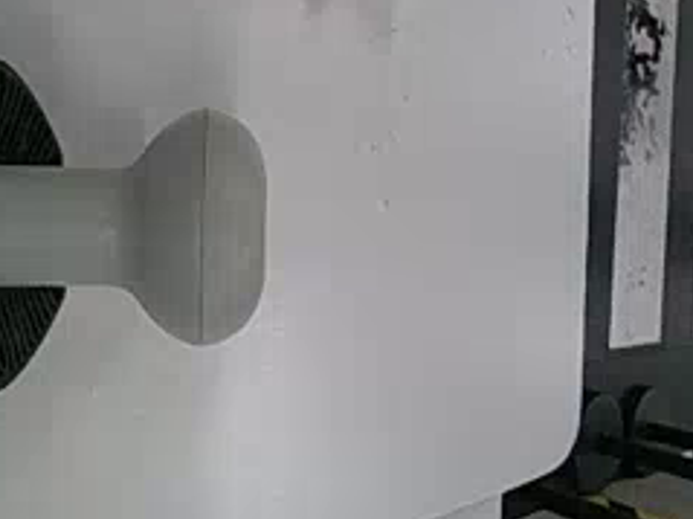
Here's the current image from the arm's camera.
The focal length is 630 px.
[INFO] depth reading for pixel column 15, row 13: 20 cm.
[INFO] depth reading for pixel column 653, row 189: 242 cm.
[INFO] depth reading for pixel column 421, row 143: 35 cm.
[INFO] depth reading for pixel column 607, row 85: 213 cm.
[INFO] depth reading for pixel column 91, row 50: 22 cm.
